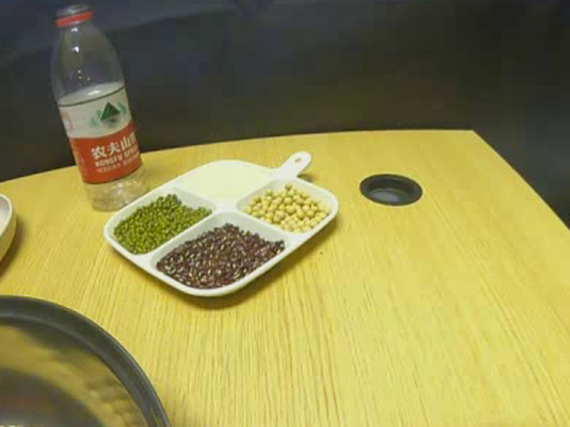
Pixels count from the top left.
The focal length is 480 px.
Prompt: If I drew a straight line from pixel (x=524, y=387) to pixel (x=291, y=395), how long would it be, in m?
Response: ~0.13 m

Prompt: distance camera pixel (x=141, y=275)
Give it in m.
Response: ~0.33 m

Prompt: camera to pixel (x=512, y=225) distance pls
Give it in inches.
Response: ~14 in

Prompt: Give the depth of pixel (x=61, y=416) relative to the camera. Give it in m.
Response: ~0.19 m

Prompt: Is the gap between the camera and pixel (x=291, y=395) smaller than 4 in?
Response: no

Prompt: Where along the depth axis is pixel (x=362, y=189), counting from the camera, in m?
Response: ~0.41 m

